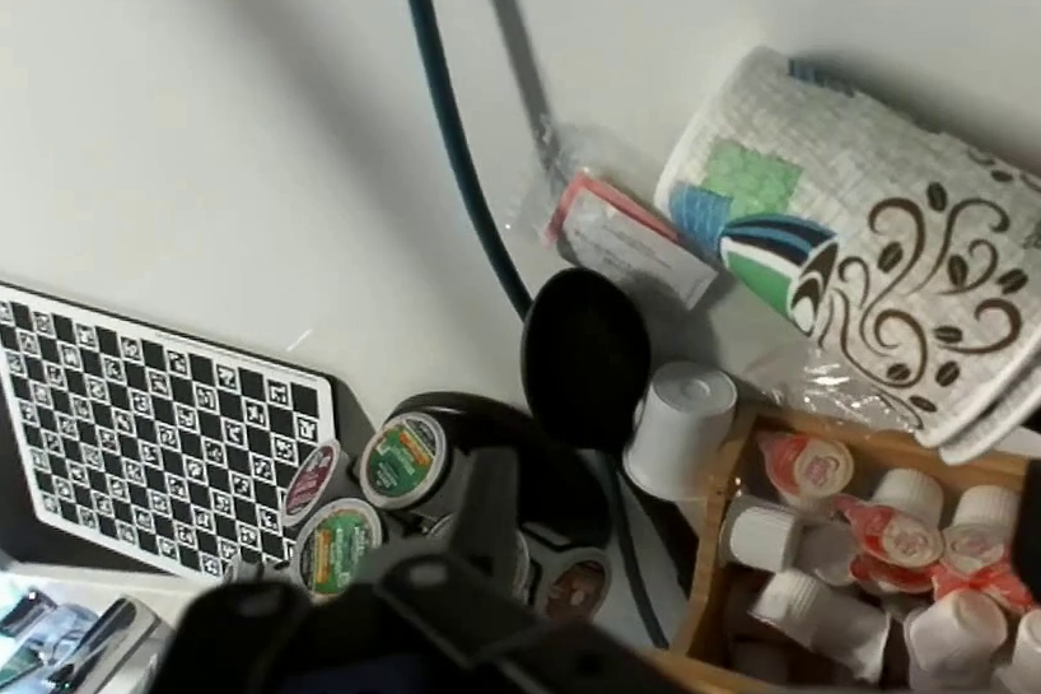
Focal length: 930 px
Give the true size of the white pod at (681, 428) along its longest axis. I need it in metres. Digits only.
0.060
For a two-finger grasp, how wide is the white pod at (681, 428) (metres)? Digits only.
0.037
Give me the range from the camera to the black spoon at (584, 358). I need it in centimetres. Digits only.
39.3
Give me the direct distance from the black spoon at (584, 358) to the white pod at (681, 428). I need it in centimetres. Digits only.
5.0
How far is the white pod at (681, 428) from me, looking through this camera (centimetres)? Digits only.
39.0
